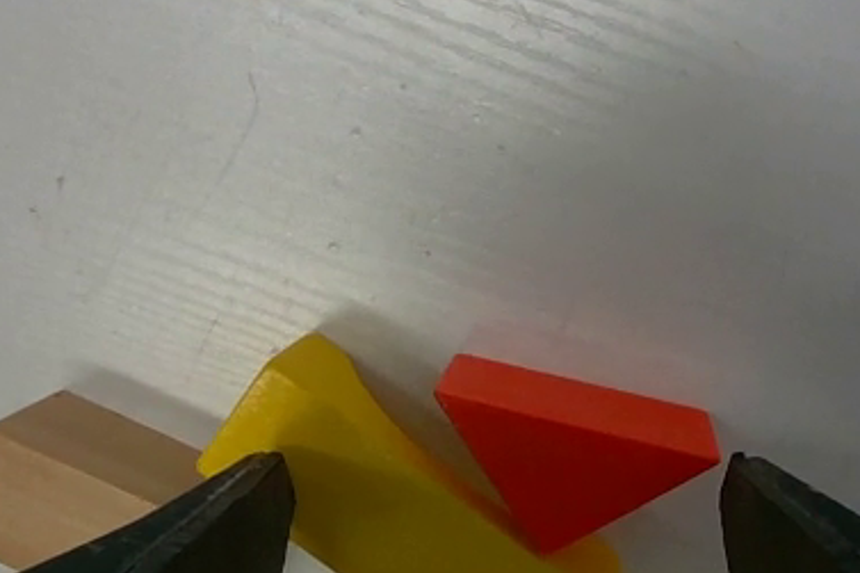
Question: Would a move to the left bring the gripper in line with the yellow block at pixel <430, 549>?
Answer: yes

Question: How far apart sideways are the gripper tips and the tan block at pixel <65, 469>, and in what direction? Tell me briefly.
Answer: Looks like 7.7 centimetres to the left.

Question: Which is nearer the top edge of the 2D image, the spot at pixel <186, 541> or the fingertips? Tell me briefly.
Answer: The fingertips are nearer the top of the 2D image than the spot at pixel <186, 541>.

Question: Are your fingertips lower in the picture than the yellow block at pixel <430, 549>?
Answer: No.

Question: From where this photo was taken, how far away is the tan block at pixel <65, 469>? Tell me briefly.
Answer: Somewhere near 15.8 centimetres.

